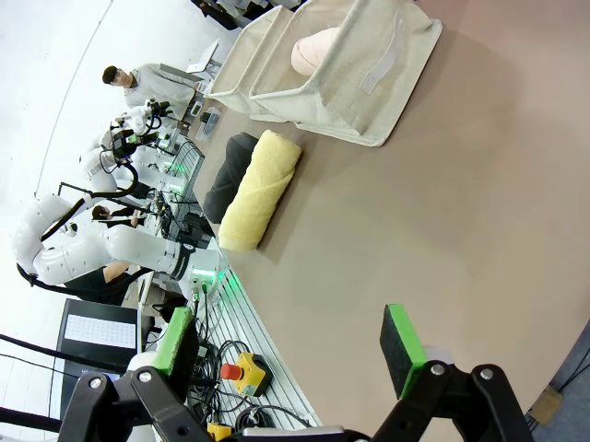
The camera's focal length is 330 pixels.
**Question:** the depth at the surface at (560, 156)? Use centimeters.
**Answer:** Along the camera's viewing axis, the surface at (560, 156) is 22.0 centimeters out.

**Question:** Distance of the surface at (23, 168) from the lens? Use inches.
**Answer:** The distance between the lens and the surface at (23, 168) is 136.0 inches.

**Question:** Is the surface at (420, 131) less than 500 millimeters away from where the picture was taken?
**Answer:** yes

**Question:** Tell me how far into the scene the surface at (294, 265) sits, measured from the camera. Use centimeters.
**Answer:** The range from the camera to the surface at (294, 265) is 49.8 centimeters.

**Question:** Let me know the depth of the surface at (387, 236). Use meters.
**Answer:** Measured from the camera, the surface at (387, 236) is 0.367 meters away.

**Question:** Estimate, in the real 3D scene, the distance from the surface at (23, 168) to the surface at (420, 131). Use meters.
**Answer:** A string stretched from the surface at (23, 168) to the surface at (420, 131) would measure 5.027 meters.

